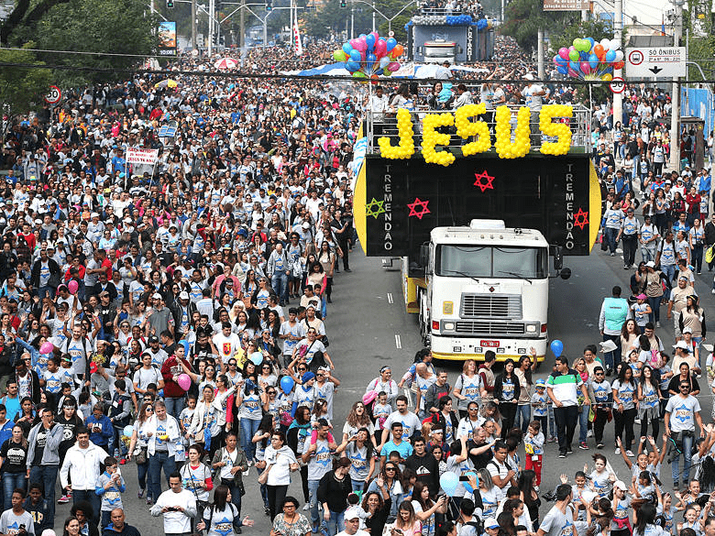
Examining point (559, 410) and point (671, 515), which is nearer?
point (671, 515)

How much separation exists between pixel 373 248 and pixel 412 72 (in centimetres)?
3552

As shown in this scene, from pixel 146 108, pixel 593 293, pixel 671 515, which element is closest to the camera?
pixel 671 515

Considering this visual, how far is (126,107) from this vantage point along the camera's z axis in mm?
61177

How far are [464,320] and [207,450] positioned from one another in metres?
6.10

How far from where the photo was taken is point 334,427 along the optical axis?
62.0ft

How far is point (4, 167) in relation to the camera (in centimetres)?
4021

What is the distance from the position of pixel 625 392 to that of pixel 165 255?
10390 millimetres

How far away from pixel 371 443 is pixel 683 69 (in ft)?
93.9

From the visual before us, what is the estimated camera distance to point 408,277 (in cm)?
2395

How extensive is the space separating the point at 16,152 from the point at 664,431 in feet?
89.5

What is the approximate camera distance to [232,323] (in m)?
21.2

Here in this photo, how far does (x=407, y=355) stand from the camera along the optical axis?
902 inches

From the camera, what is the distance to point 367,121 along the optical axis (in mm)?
25028

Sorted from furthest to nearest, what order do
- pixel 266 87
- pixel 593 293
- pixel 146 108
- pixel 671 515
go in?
pixel 266 87 > pixel 146 108 > pixel 593 293 > pixel 671 515

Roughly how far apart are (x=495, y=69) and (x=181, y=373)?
5697 cm

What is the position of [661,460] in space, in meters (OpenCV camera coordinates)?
(3.47, 2.20, 15.75)

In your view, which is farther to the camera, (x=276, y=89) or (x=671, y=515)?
(x=276, y=89)

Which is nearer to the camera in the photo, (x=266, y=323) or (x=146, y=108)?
(x=266, y=323)

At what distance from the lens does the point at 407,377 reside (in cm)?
1808

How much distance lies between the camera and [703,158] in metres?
44.2

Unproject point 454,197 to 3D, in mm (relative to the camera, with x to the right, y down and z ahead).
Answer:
(1590, -1160, 22682)

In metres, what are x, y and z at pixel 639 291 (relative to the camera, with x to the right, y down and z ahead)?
(4.83, 0.41, 23.61)
